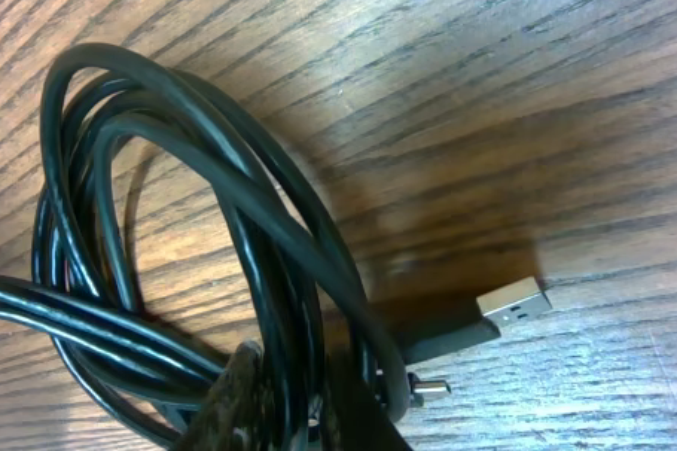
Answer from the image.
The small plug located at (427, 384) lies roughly 4.3 cm from the fingertips.
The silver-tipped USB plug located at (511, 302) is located 4.8 cm from the end effector's fingertips.
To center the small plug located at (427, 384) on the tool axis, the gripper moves 3.1 cm to the right and 2.3 cm down.
